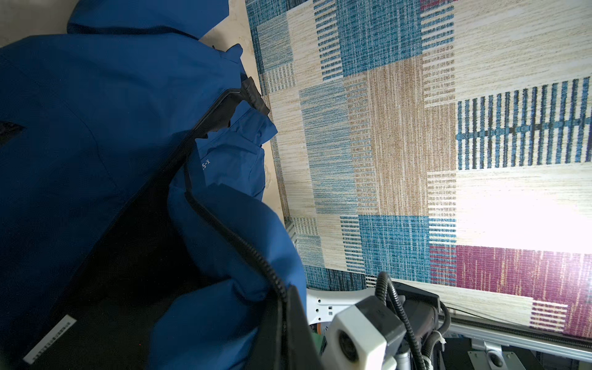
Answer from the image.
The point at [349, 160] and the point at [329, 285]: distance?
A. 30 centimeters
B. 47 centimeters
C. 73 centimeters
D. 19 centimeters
B. 47 centimeters
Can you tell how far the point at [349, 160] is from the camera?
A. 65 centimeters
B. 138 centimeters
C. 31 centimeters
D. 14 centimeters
A. 65 centimeters
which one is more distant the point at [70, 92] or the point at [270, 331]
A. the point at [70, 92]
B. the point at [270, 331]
A. the point at [70, 92]
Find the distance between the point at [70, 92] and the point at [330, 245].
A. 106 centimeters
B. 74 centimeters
B. 74 centimeters
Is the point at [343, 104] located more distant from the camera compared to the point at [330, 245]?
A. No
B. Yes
A. No
